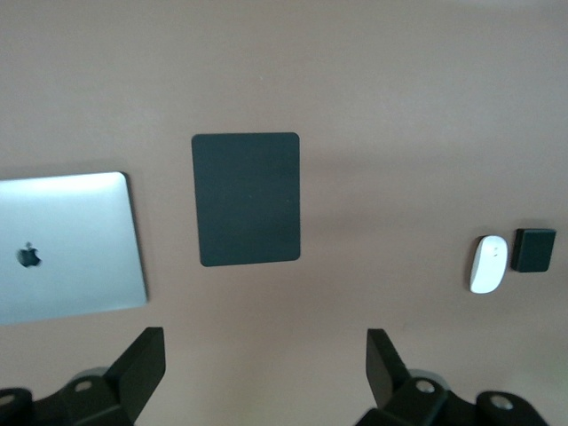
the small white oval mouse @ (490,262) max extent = 4.4 inches
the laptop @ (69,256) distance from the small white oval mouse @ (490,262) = 27.7 inches
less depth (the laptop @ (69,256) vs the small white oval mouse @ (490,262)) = the laptop
